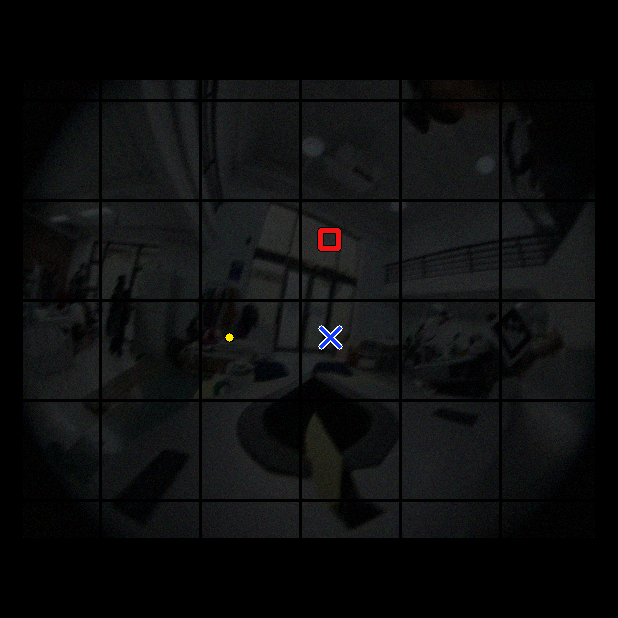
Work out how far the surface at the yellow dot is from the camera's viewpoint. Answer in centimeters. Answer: 258 cm, roughly.
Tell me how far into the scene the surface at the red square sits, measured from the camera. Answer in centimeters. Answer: It's 426 cm away.
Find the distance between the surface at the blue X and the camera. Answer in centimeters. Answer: 420 cm, roughly.
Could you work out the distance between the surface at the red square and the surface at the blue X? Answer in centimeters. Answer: The distance is about 324 cm.
